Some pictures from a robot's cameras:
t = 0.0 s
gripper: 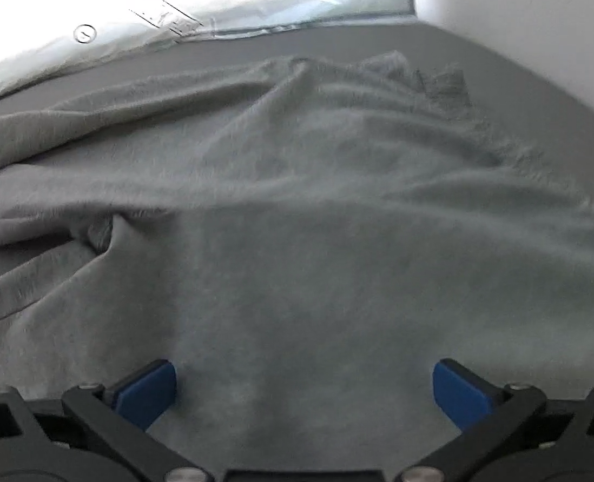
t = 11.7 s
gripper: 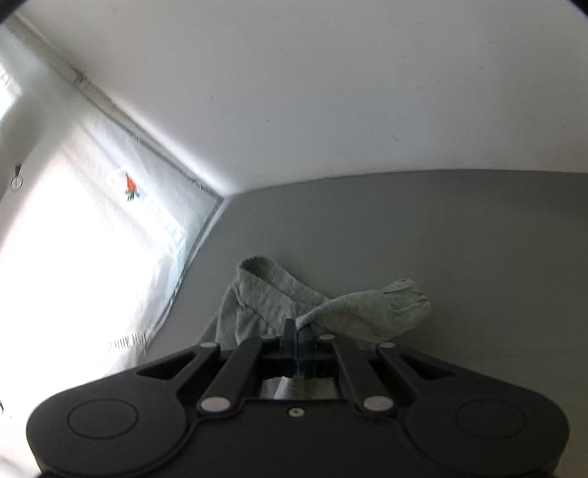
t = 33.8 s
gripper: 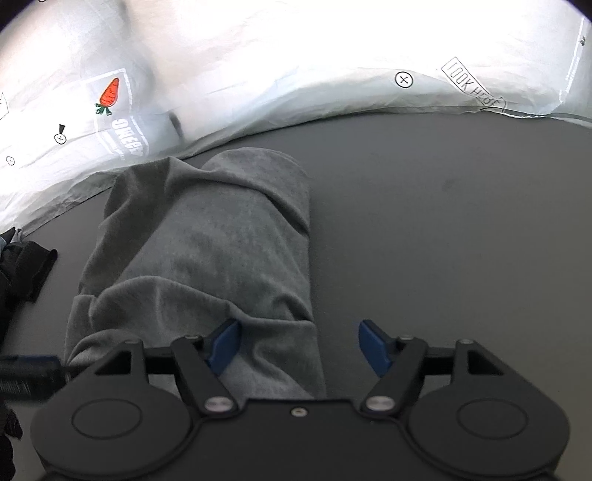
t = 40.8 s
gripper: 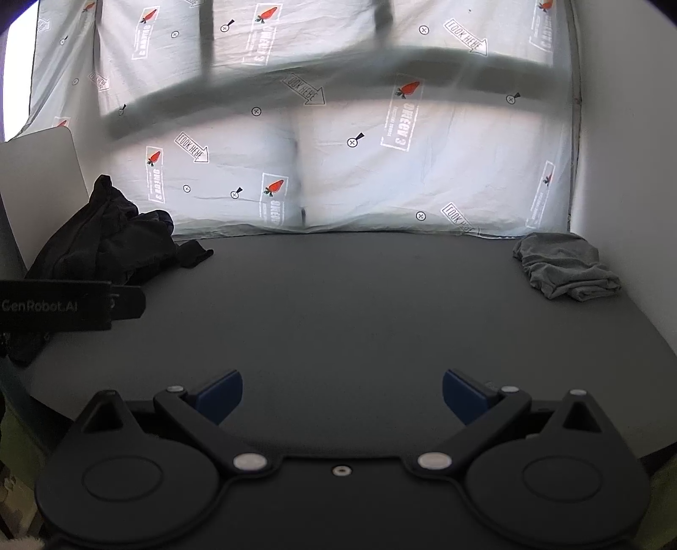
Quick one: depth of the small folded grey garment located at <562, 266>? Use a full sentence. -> Along the camera's viewing axis, the small folded grey garment located at <562, 266> is 63.4cm out.
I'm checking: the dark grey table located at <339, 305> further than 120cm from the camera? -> no
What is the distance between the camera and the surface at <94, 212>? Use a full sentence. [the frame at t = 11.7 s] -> The surface at <94, 212> is at a depth of 44.4cm.
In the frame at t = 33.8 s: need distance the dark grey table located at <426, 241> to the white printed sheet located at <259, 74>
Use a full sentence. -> The white printed sheet located at <259, 74> lies at a distance from the dark grey table located at <426, 241> of about 33.7cm.
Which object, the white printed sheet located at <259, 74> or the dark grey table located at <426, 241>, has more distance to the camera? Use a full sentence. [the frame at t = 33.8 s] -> Comparing how far the white printed sheet located at <259, 74> and the dark grey table located at <426, 241> are from the camera, the farther is the white printed sheet.
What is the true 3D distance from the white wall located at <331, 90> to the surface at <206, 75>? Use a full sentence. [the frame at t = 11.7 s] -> A straight line from the white wall located at <331, 90> to the surface at <206, 75> would be 18.2cm long.
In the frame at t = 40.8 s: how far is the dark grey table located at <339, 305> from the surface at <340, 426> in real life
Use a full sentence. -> The distance separating the surface at <340, 426> and the dark grey table located at <339, 305> is roughly 27.4cm.
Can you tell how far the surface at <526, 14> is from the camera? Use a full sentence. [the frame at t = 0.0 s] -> The picture puts the surface at <526, 14> at a depth of 39.8cm.
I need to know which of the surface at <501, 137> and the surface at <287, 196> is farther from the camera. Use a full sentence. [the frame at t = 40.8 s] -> Of the two, the surface at <501, 137> and the surface at <287, 196>, the farther is the surface at <287, 196>.
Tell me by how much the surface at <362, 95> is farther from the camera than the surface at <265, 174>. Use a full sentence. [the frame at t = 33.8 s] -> The front-to-back separation from the surface at <265, 174> back to the surface at <362, 95> is 15.7cm.
